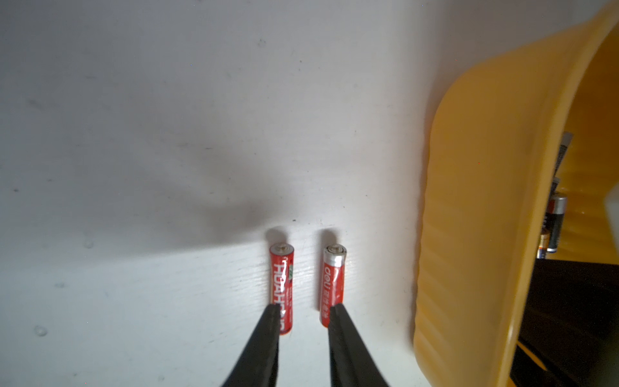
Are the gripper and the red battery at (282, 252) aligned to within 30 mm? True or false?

True.

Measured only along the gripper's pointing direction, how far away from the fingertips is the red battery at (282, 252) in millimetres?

25 mm.

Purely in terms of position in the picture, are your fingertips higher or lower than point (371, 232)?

Lower.

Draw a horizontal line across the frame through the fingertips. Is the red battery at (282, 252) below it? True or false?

False.

